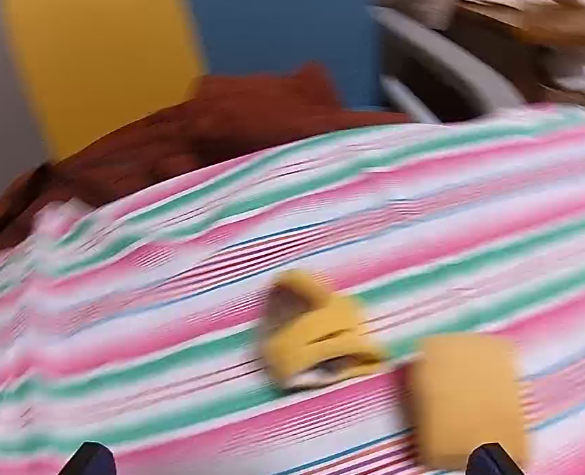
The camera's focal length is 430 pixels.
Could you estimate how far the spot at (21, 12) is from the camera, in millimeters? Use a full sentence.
Measured from the camera, the spot at (21, 12) is 699 mm away.
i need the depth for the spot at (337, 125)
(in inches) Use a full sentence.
The estimated depth of the spot at (337, 125) from the camera is 17.1 in.
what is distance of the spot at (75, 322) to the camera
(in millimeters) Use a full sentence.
The camera sees the spot at (75, 322) at a depth of 310 mm.
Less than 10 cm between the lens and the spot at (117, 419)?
no
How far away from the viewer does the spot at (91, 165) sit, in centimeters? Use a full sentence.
From the viewpoint of this photo, the spot at (91, 165) is 73.7 cm away.
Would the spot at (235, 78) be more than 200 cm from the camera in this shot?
no
